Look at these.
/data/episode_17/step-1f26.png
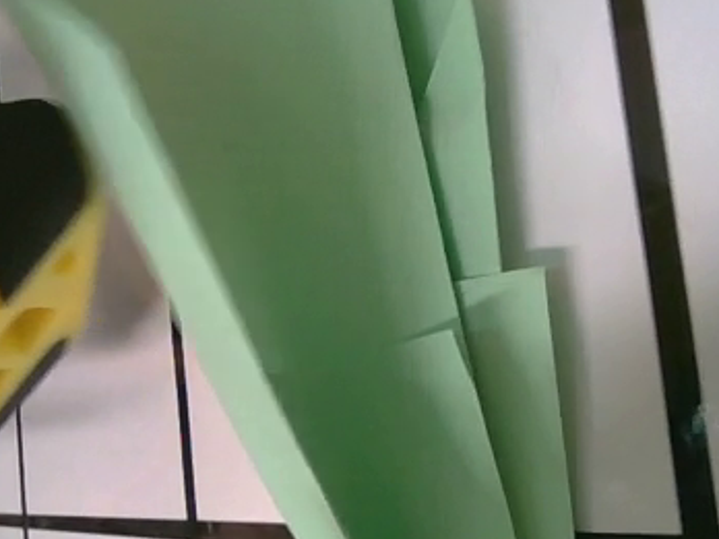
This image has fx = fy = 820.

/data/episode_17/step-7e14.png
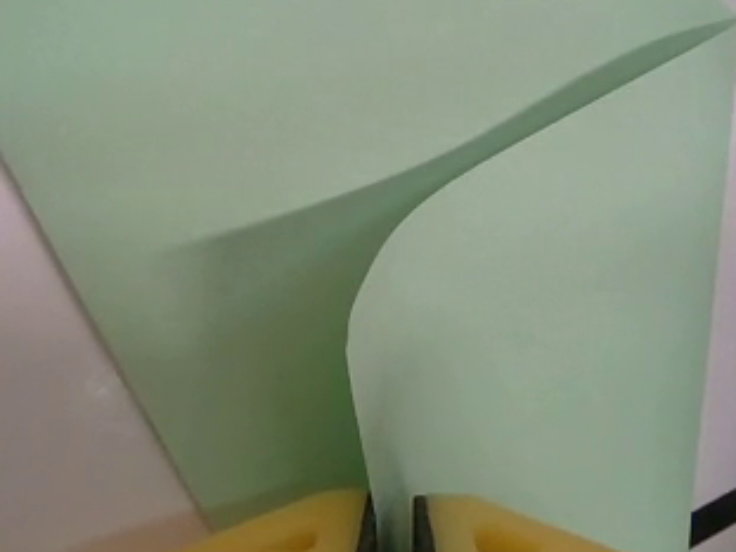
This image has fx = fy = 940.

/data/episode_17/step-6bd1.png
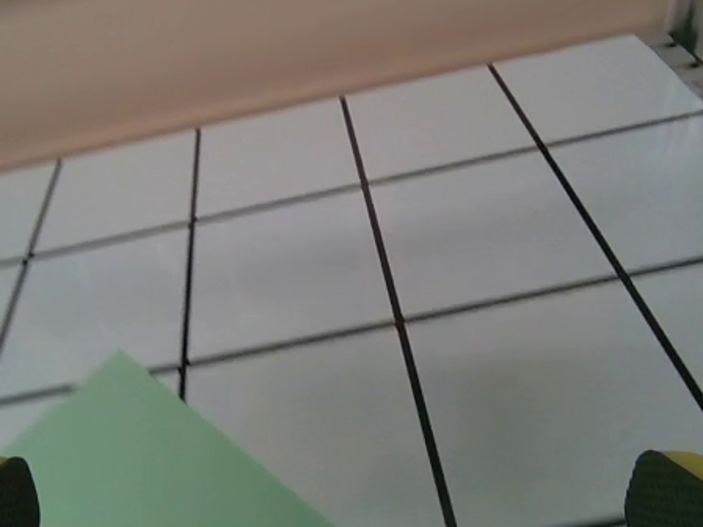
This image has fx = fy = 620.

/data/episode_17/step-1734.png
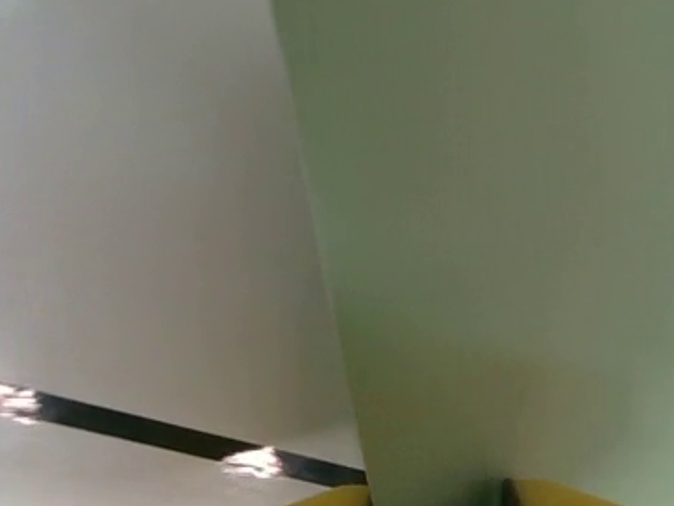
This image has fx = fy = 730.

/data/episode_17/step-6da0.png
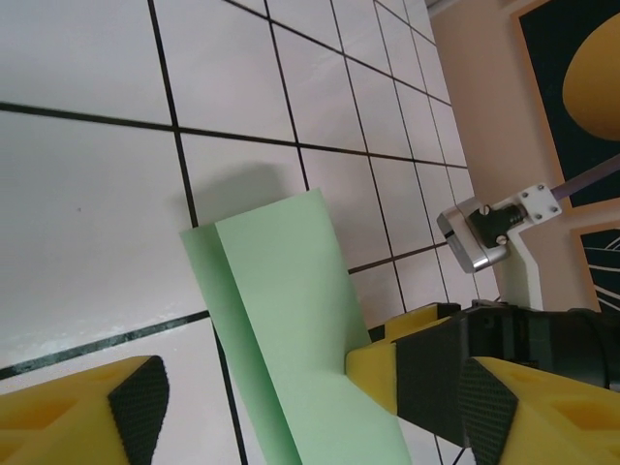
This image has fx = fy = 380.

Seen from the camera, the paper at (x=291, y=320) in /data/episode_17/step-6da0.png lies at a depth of 20.2 cm.
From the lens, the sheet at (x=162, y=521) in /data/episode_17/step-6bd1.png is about 23.2 cm away.
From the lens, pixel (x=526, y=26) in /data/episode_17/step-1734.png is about 9.5 cm away.
